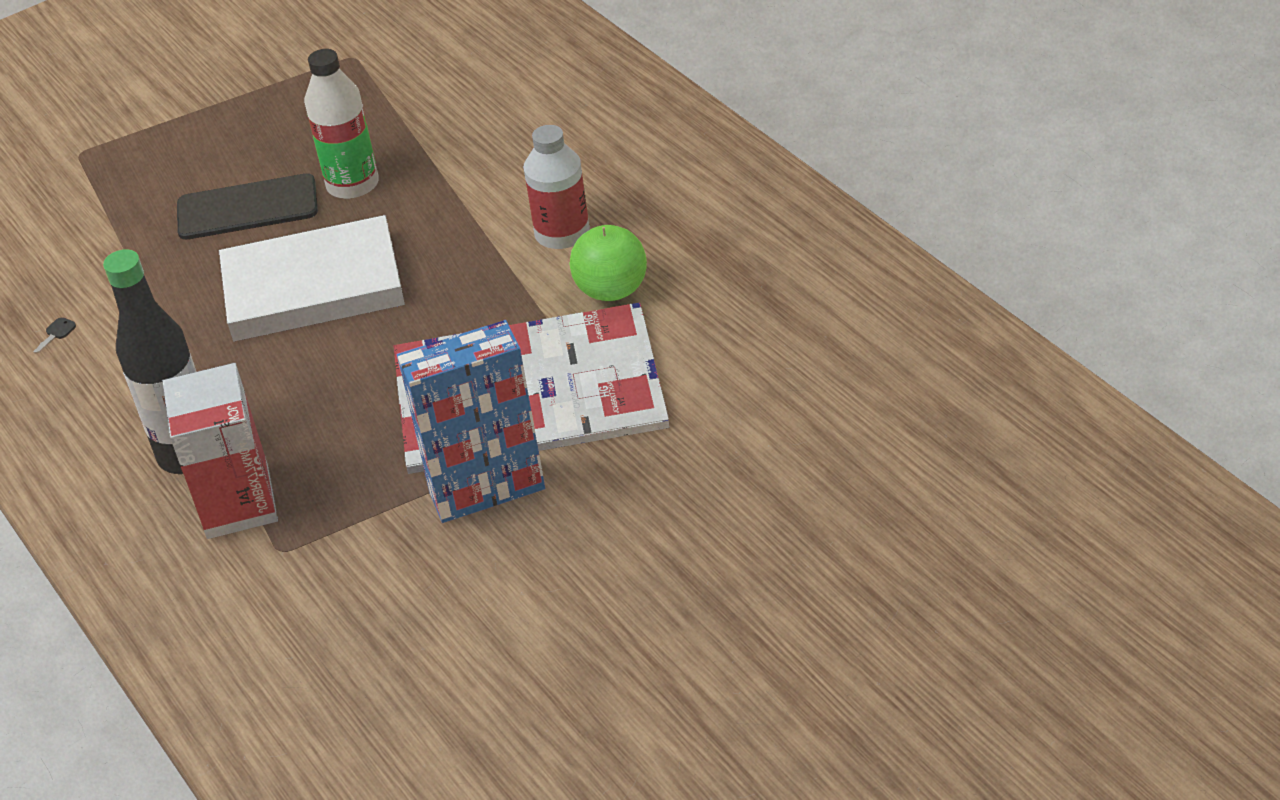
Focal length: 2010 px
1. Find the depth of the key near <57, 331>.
6.5 feet.
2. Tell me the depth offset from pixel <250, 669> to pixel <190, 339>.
1.0 feet.
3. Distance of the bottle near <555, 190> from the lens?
6.4 feet.
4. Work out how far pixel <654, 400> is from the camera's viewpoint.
6.0 feet.
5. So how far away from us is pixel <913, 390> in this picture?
6.0 feet.
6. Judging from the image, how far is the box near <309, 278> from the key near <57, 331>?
0.8 feet.
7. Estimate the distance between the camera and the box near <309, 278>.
6.5 feet.
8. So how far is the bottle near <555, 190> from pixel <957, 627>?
2.0 feet.
